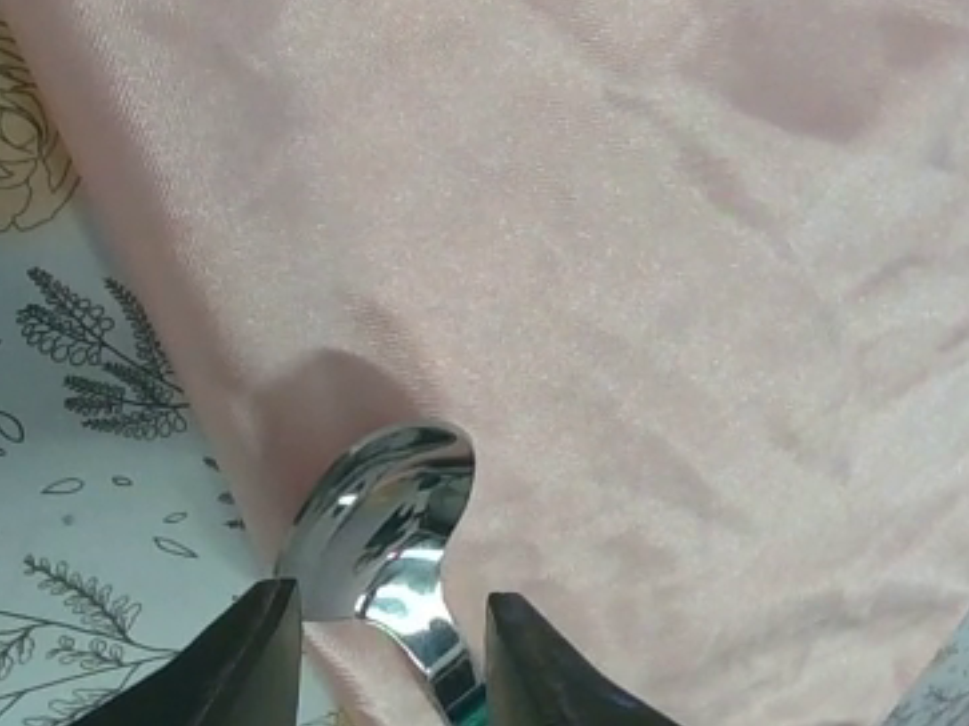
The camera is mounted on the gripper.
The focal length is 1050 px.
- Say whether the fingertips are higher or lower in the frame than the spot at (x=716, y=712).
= Higher.
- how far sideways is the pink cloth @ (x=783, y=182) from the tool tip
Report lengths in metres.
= right 0.075
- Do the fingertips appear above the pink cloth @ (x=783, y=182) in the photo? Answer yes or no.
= No.
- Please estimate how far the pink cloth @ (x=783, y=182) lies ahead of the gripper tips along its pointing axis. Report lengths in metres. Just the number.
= 0.092
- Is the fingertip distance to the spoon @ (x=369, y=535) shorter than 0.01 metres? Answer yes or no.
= No.
